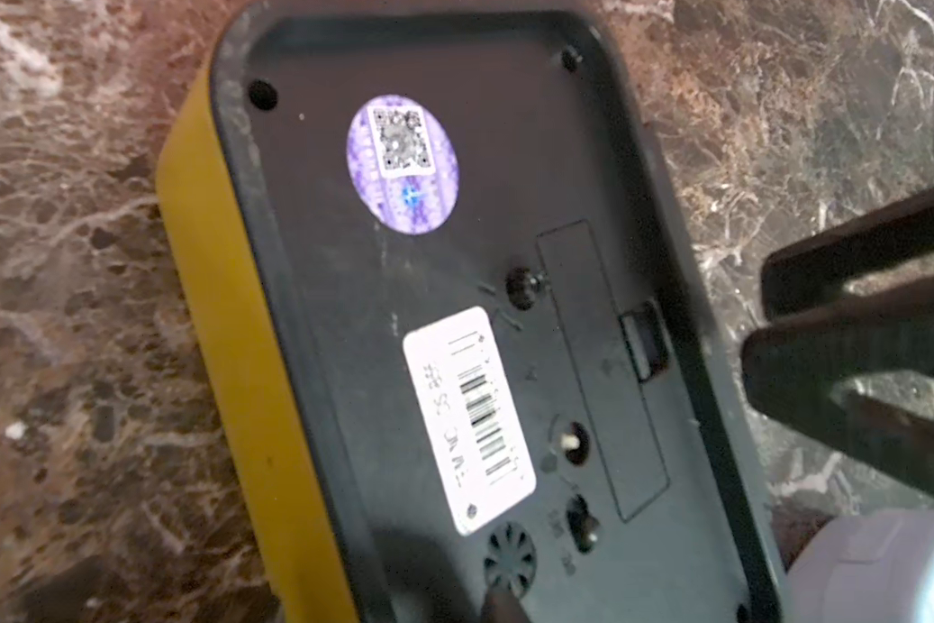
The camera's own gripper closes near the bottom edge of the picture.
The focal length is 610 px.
With respect to the gripper, is the face-down alarm at pixel <512, 150> located on the left or on the right? Answer: Right for the face-down alarm at pixel <512, 150>.
Given the gripper's current pointing direction, how far ahead of the fingertips is the face-down alarm at pixel <512, 150>? Answer: The face-down alarm at pixel <512, 150>: 5.7 cm.
up/down in my cam frame to face the face-down alarm at pixel <512, 150> Answer: Up from the camera's view.
